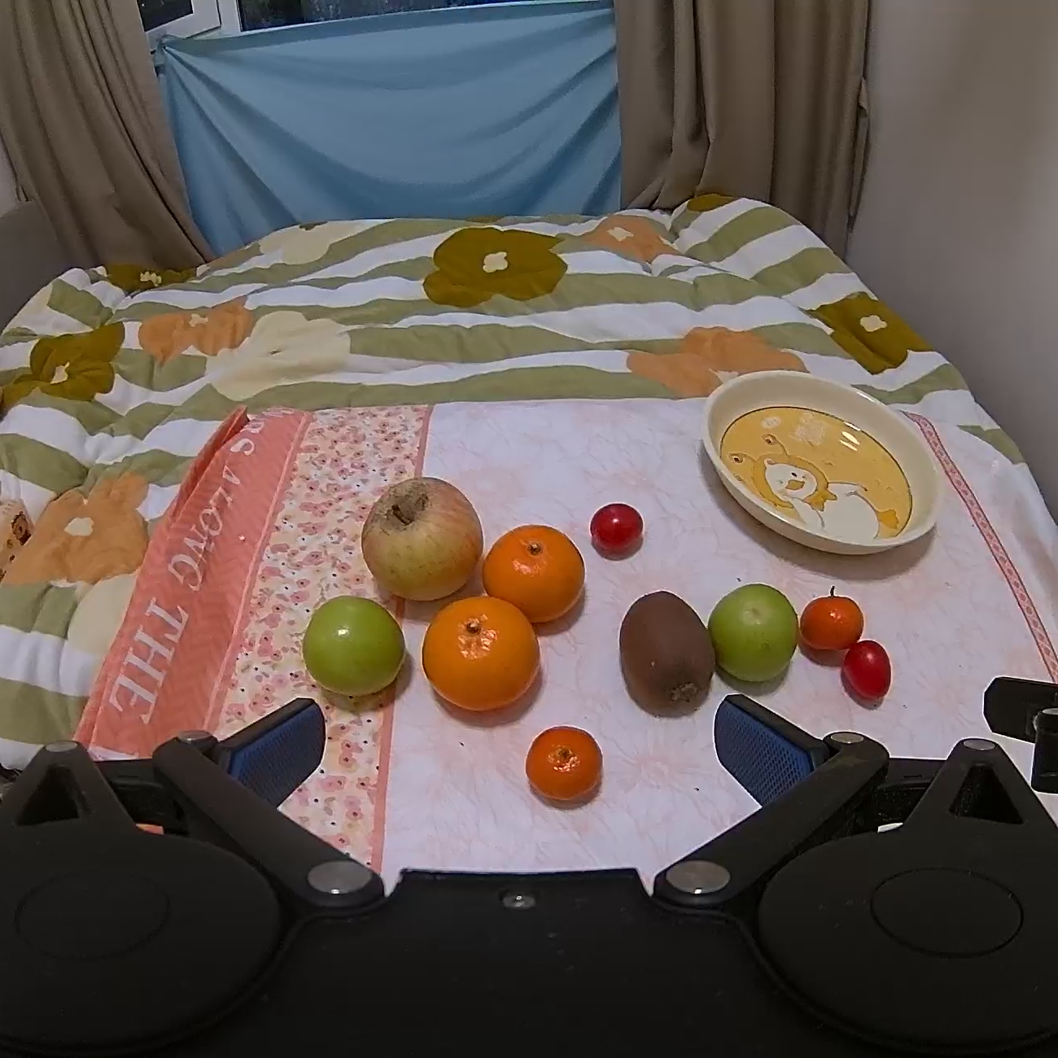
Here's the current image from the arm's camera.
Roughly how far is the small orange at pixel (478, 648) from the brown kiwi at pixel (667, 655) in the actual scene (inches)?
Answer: 3.9 inches
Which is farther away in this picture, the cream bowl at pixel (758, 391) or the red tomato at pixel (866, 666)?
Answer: the cream bowl
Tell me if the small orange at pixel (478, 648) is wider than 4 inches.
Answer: no
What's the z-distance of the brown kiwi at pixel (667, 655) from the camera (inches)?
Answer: 12.2 inches
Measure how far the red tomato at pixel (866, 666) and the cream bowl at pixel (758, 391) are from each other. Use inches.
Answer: 10.5 inches
